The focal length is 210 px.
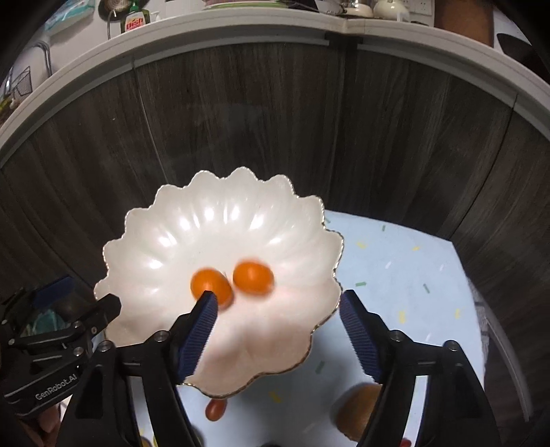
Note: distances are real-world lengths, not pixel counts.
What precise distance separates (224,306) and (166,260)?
11.4 centimetres

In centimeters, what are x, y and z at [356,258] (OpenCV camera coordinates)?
(10.6, 2.9, 27.2)

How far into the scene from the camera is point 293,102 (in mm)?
396

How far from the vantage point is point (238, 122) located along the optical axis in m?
0.382

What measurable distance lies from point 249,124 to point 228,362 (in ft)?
1.373

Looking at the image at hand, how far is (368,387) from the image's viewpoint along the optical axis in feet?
0.493

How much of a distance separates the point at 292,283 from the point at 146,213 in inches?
8.74

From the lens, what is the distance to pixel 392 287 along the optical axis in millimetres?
241

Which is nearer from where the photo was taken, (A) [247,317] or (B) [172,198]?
(A) [247,317]

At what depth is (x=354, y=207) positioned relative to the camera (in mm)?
569

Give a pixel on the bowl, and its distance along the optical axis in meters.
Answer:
(172, 247), 0.276 meters

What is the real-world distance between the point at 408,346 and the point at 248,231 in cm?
25.3

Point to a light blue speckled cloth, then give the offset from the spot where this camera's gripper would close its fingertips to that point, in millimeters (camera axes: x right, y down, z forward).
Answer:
[406,275], offset (176, 16, 121)

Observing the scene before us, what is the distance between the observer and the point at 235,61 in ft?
0.926

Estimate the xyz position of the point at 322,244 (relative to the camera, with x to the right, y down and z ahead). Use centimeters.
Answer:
(4.8, 0.8, 22.7)

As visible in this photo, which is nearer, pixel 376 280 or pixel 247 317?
pixel 247 317

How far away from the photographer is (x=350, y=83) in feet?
1.237

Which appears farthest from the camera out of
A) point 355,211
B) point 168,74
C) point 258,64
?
point 355,211

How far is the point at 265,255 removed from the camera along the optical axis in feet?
0.901
